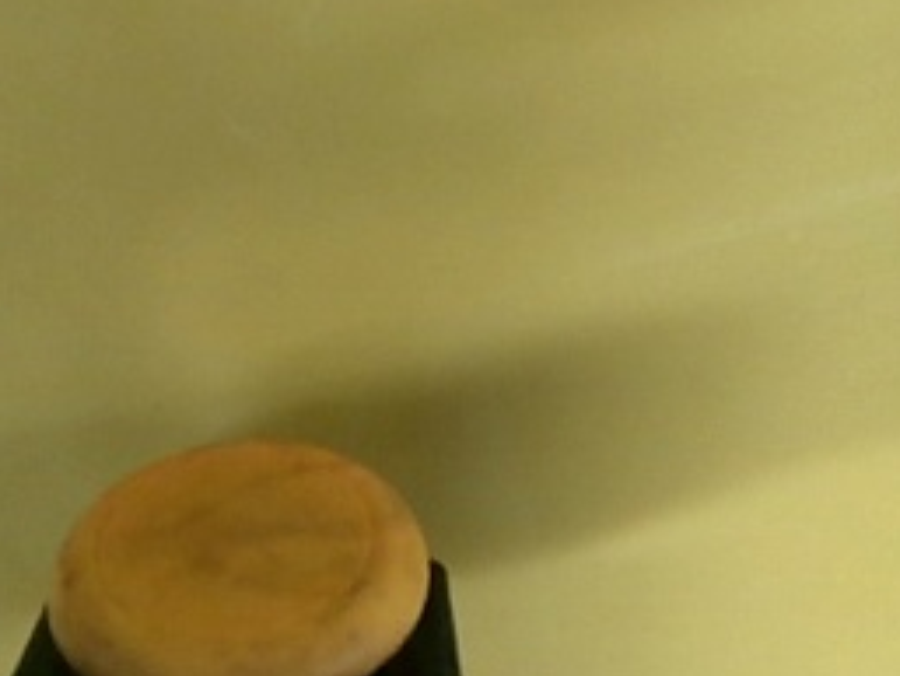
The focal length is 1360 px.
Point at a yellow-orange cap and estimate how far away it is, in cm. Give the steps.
Location: (246, 576)
Edge pixels: (52, 618), (426, 543)
Size in pixels = √((426 − 52)² + (618 − 543)²) = 381 px
Physical size ≈ 3.8 cm
Depth = focal length × physical size ÷ size in pixels = 1360 × 3.8 ÷ 381 = 13.6 cm
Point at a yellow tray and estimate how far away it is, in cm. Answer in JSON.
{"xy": [684, 103], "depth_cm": 15.1}
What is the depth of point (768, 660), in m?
0.19
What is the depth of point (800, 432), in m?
0.17
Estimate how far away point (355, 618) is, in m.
0.13
